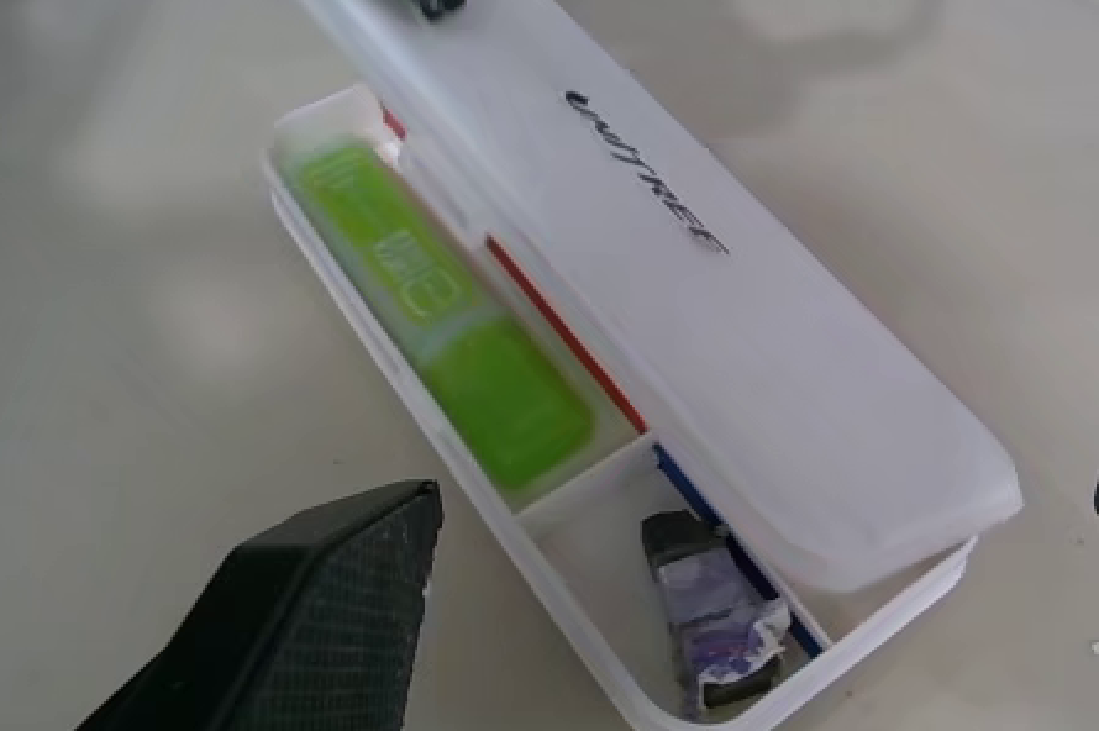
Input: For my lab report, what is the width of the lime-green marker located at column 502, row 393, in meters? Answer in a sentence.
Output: The real-world width of the lime-green marker located at column 502, row 393 is close to 0.025 m.
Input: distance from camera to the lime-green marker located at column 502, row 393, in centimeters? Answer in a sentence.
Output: Seen from the camera, the lime-green marker located at column 502, row 393 lies at a depth of 22.6 cm.
